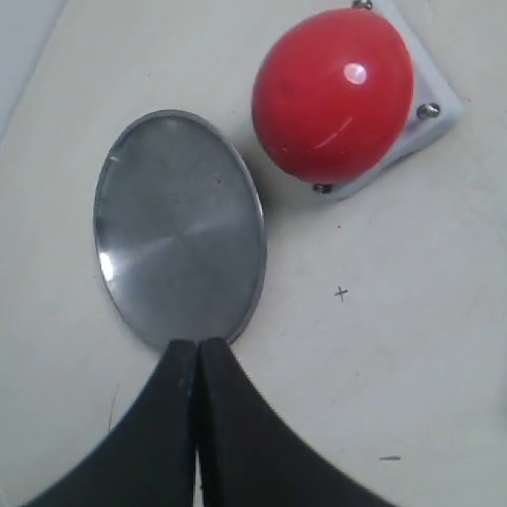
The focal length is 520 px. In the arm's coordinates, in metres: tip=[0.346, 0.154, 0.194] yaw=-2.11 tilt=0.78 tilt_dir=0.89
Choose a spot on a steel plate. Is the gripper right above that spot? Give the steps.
Steel plate: at (177, 226)
Spot straight below the gripper: (480, 230)
Error right in the image ≈ -0.227 m
Error up in the image ≈ -0.041 m
Image right, in the arm's axes = (cos(yaw), sin(yaw)) = (cos(-2.11), sin(-2.11)) = (-0.513, -0.858)
Image up, in the arm's axes = (-sin(yaw), cos(yaw)) = (0.858, -0.513)
Move = error right × image right + error up × image up = -0.227 × (-0.513, -0.858) + (-0.041) × (0.858, -0.513) = (0.081, 0.216) m
Goal = tip + move = (0.346, 0.154) + (0.081, 0.216) = (0.427, 0.370) m
Length of the move = √(0.081² + 0.216²) = 0.231 m
Lined up (within 0.02 m)? 0.231 ≥ 0.02, so no
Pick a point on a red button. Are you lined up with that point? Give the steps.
Red button: at (333, 95)
Spot straight below the gripper: (480, 230)
Error right in the image ≈ -0.056 m
Error up in the image ≈ 0.066 m
Image right, in the arm's axes = (cos(yaw), sin(yaw)) = (cos(-2.11), sin(-2.11)) = (-0.513, -0.858)
Image up, in the arm's axes = (-sin(yaw), cos(yaw)) = (0.858, -0.513)
Move = error right × image right + error up × image up = -0.056 × (-0.513, -0.858) + 0.066 × (0.858, -0.513) = (0.085, 0.014) m
Goal = tip + move = (0.346, 0.154) + (0.085, 0.014) = (0.431, 0.168) m
Length of the move = √(0.085² + 0.014²) = 0.086 m
Lined up (within 0.02 m)? 0.086 ≥ 0.02, so no
